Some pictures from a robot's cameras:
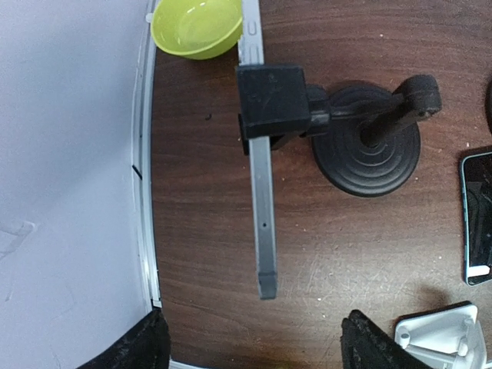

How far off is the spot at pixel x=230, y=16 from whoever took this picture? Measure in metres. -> 0.251 meters
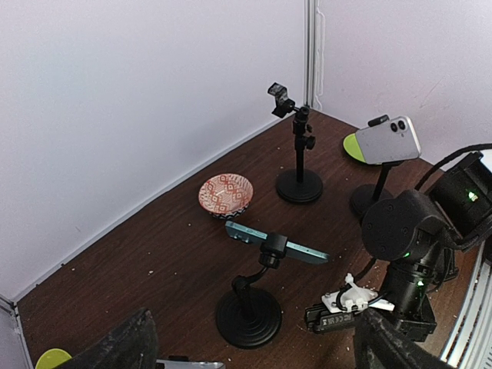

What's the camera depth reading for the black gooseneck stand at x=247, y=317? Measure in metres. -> 0.387 meters
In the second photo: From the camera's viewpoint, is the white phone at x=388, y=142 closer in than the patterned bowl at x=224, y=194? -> yes
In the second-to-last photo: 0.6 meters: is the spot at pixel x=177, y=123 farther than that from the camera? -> no
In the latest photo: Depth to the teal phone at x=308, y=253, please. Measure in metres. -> 0.321 meters
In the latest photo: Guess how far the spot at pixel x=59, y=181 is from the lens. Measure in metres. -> 0.451 meters
